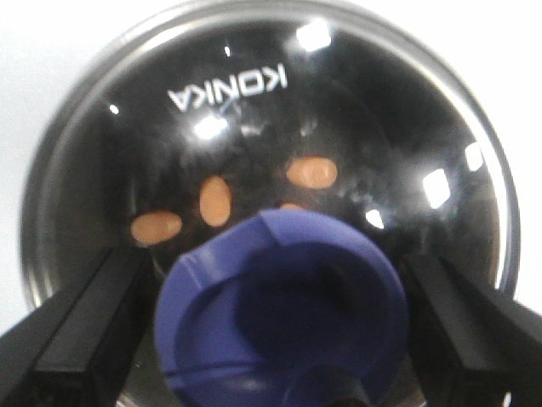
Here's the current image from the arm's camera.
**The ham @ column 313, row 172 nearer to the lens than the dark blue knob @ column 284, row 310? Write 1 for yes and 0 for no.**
0

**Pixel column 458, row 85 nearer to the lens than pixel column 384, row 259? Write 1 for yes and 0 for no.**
0

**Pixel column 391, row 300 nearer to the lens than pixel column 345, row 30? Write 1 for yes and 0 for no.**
1

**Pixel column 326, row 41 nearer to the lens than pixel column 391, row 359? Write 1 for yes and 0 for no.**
0

